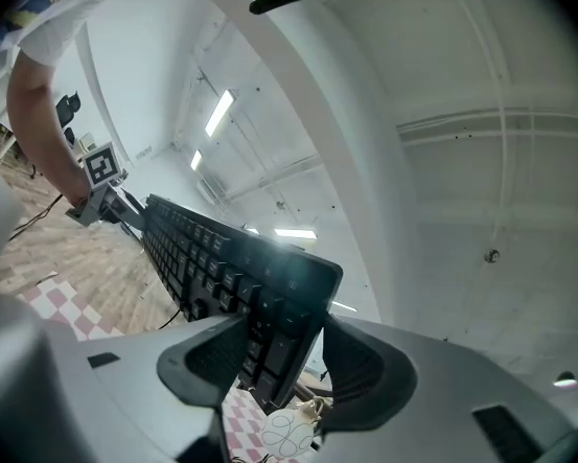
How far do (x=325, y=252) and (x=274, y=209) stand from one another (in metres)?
2.02

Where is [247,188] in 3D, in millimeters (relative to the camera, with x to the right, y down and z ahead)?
(-1220, -1261, 4488)

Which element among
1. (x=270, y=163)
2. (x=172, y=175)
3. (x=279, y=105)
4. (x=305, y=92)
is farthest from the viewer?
(x=172, y=175)

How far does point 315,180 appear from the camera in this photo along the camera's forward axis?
3062 millimetres

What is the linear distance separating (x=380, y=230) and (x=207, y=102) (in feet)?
13.61

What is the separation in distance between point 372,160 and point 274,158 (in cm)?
242.3

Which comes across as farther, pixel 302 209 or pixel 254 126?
pixel 302 209

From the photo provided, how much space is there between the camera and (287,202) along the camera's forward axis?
4091mm

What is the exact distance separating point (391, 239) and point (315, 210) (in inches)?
95.29

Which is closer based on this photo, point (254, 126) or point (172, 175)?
point (254, 126)

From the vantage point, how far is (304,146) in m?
2.53

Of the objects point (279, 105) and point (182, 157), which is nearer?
point (279, 105)

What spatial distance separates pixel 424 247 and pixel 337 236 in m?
1.99

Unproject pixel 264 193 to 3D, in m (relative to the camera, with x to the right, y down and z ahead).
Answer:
(-0.684, -1.079, 4.444)

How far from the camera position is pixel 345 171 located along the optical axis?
37.90 inches

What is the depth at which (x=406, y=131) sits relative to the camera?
4.605ft

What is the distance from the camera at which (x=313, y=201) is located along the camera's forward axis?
3.52 metres

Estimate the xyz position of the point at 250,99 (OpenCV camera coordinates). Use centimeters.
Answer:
(-67.2, -234.1, 232.0)

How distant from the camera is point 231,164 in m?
4.06

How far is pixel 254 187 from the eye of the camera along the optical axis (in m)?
4.22

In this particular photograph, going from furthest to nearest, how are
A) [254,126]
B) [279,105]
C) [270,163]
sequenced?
1. [270,163]
2. [254,126]
3. [279,105]

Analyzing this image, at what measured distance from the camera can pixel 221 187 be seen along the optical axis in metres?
5.44

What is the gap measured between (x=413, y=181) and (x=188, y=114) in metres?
5.06
